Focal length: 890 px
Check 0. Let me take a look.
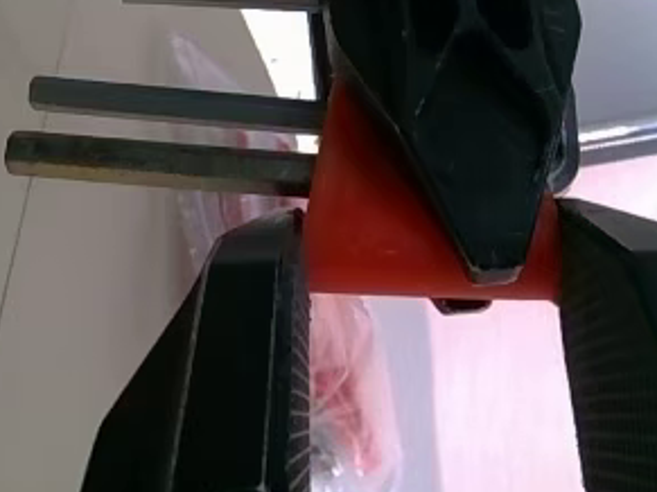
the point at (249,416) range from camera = 7 cm
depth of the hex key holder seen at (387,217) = 9 cm
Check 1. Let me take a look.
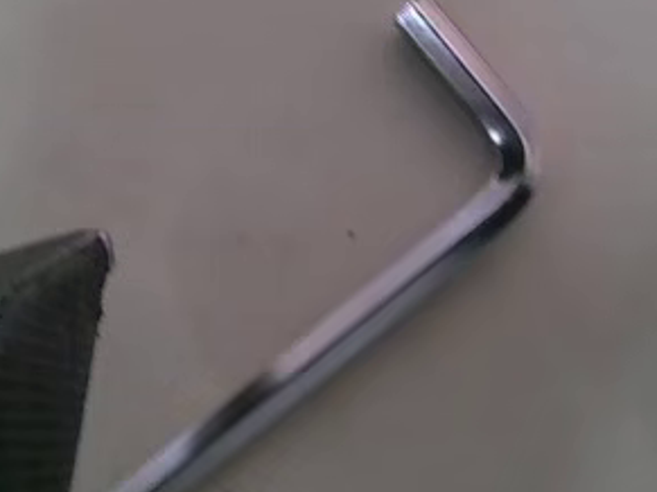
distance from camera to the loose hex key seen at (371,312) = 10 cm
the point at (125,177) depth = 11 cm
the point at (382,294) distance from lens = 10 cm
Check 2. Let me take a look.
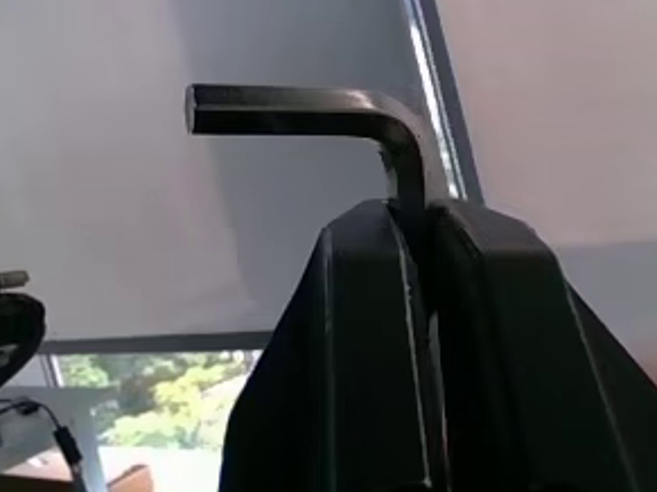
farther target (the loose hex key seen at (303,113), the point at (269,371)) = The loose hex key seen at (303,113)
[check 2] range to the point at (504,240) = 8 cm
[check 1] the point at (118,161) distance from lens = 11 cm
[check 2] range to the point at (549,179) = 87 cm
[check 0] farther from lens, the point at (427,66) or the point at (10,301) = The point at (10,301)
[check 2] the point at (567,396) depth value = 7 cm
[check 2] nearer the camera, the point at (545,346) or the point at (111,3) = The point at (545,346)
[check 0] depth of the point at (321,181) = 10 cm
